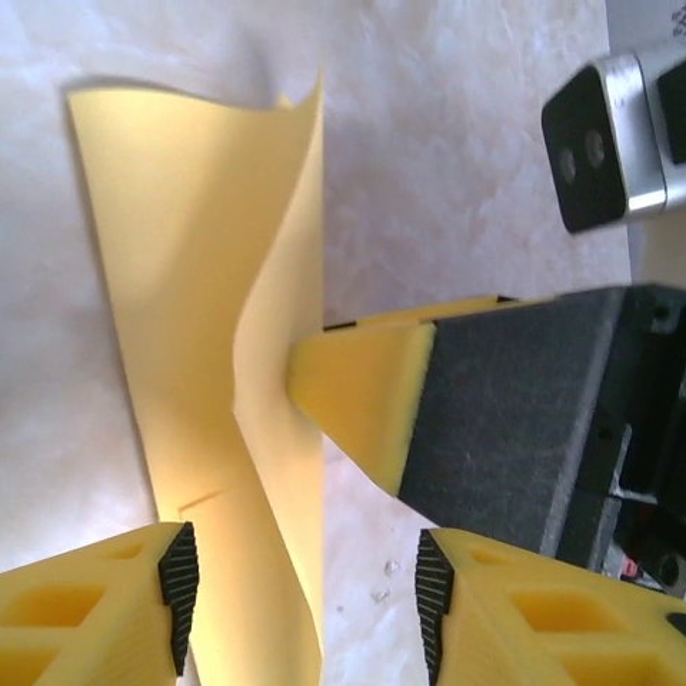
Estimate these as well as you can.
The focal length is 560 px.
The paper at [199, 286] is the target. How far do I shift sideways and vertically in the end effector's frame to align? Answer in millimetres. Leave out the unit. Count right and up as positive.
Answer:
-29, 21
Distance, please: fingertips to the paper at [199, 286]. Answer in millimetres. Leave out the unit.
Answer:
79
